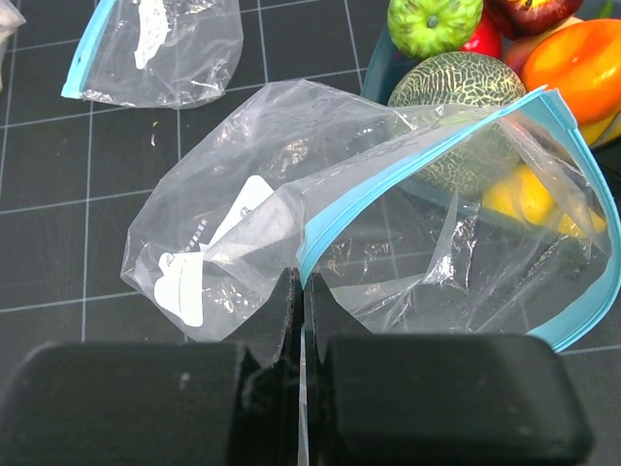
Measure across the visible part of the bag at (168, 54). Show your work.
Physical size ≈ 17.5 cm
Endpoints: (75, 54), (240, 54)
Size in the image = 240 - 75 = 165 px
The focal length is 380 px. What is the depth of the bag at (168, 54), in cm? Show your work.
Distance = focal length × physical size / size in the image = 380 × 17.5 / 165 = 40.3 cm
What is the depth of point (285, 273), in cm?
14.7
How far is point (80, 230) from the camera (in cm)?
40.0
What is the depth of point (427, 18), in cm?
32.1
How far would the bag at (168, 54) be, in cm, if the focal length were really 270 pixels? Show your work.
Distance = focal length × physical size / size in the image = 270 × 17.5 / 165 = 28.6 cm
